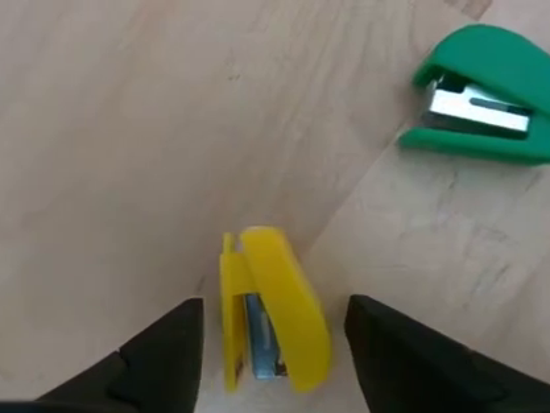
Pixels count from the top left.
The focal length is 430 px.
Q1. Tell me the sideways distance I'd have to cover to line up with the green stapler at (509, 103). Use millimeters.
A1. right by 49

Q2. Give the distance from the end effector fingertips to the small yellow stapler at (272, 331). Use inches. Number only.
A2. 0.4

